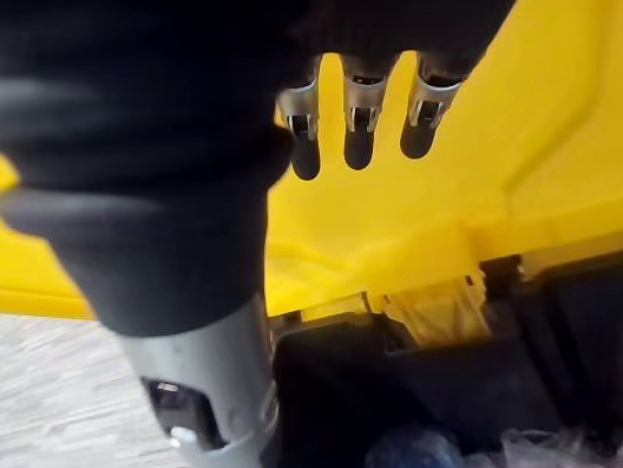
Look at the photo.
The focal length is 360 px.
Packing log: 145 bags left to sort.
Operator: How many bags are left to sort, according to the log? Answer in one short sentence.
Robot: There are 145 bags left to sort.
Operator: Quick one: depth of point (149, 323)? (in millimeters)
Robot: 59 mm
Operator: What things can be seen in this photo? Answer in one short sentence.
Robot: A black and silver robot hand, a large yellow plastic panel, a black container, some clear plastic and a light grey surface are in view.
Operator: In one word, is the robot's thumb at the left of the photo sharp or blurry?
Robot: Blurry
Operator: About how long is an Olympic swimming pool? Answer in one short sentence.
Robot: An Olympic swimming pool is 50 metres long.
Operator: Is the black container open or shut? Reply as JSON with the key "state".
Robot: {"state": "open"}
